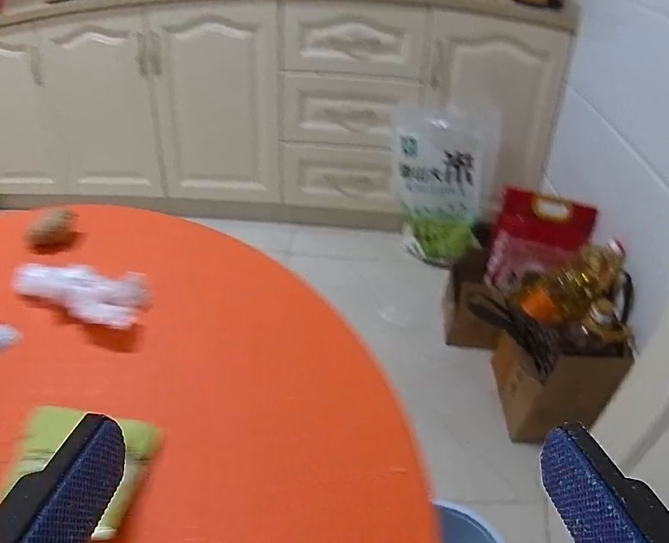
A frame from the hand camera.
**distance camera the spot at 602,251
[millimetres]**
1018 mm

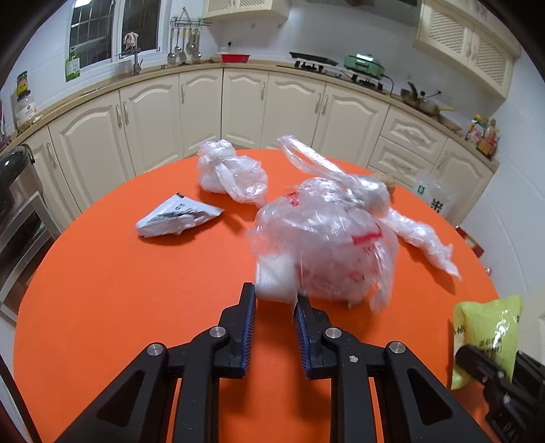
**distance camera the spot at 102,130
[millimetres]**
748 mm

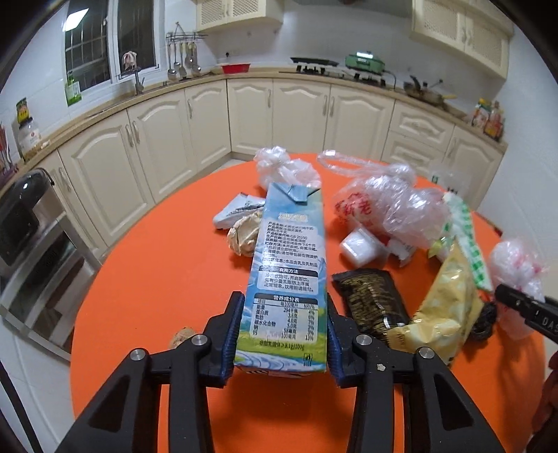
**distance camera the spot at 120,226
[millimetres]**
1007 mm

